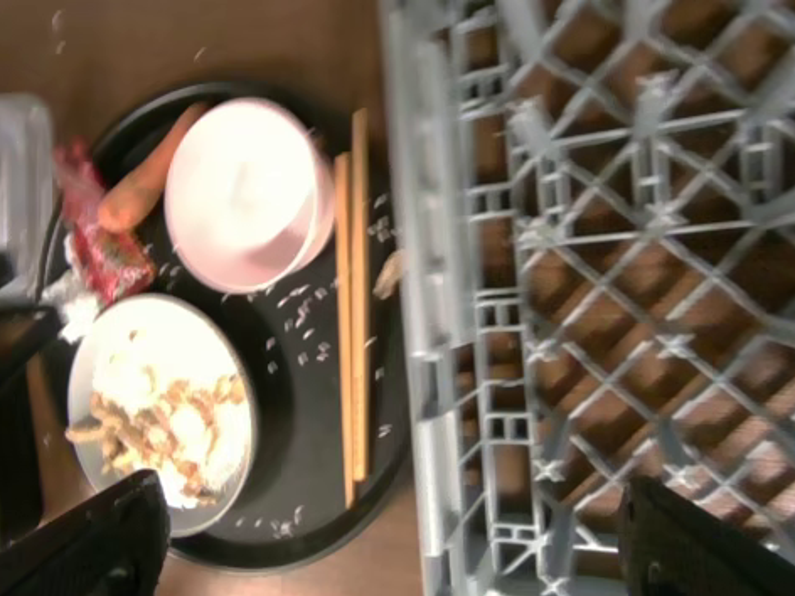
How much further along its pointing direction must the tool tip go to reach the level of the shallow black tray seen at column 290, row 504?
231 mm
What lateral offset do the fingertips have to make up to be aligned with the red crinkled wrapper seen at column 117, row 270?
Left 217 mm
Along the approach vector, what's the offset from the TCP to the white-pink bowl seen at column 248, row 191?
324 mm
To center the gripper's aim on the shallow black tray seen at column 290, row 504, which vertical direction in the camera picture?
Down
How should I move, left or right, to get my gripper in line with the shallow black tray seen at column 290, row 504?
Left
